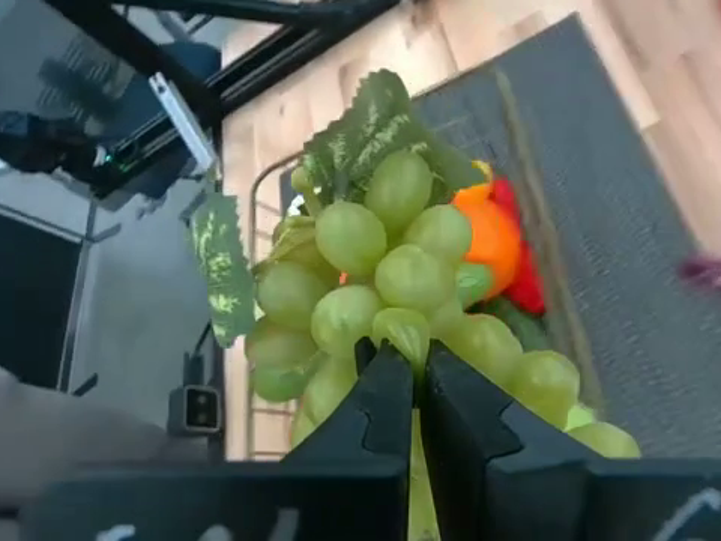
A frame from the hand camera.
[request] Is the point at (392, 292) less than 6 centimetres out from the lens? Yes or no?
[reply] No.
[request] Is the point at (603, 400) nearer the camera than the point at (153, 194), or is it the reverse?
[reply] The point at (603, 400).
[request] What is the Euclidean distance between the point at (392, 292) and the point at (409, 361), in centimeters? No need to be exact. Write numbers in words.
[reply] Three centimetres.
